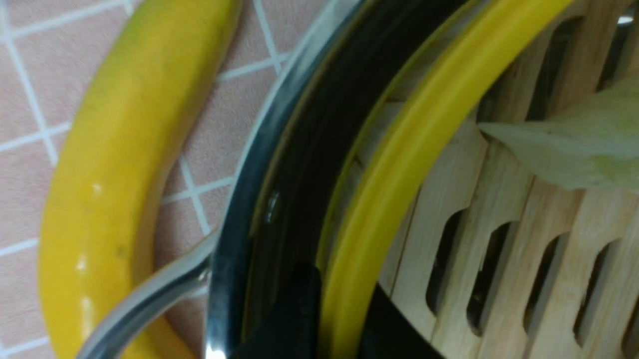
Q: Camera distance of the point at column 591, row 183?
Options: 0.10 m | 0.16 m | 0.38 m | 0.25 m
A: 0.10 m
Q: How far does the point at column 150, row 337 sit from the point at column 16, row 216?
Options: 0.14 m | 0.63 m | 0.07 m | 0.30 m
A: 0.07 m
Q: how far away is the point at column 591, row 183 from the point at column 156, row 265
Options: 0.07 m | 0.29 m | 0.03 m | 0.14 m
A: 0.14 m
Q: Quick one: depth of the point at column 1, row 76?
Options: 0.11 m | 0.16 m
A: 0.16 m
